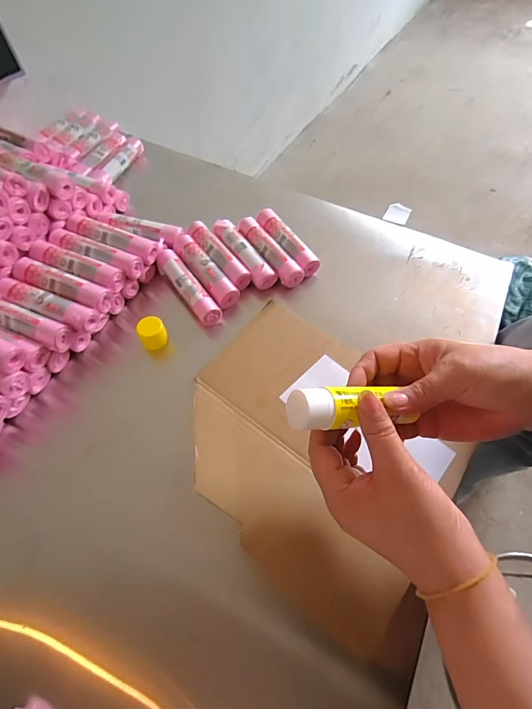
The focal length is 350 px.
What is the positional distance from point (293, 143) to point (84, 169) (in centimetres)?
131.7

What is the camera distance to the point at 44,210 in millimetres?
430

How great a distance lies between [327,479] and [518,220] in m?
1.538

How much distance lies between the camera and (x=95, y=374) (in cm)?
43.8

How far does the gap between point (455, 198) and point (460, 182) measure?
0.366 ft

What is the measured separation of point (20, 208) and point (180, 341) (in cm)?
24.1

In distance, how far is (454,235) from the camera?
1.274 metres

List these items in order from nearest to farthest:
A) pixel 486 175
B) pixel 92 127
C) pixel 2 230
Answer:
pixel 2 230 < pixel 92 127 < pixel 486 175

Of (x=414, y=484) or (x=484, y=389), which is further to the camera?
(x=484, y=389)

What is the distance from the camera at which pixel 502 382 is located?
23.5 centimetres

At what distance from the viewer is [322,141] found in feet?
5.385

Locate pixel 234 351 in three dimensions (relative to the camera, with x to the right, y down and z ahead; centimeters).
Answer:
(-3.7, -0.4, 41.1)

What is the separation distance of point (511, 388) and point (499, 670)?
0.514 feet

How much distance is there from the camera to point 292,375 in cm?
39.3

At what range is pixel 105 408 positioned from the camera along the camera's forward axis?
449mm

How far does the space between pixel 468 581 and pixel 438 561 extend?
1.5 cm

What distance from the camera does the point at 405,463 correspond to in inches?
8.41

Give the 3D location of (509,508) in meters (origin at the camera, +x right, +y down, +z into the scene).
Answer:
(0.529, 0.335, 0.756)

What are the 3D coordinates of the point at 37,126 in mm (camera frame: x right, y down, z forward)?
(-392, -392, 597)

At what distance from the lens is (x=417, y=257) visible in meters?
0.494

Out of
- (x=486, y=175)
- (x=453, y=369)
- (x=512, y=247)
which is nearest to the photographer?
(x=453, y=369)

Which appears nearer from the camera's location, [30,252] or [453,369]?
[453,369]

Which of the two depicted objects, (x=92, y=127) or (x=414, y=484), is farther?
(x=92, y=127)
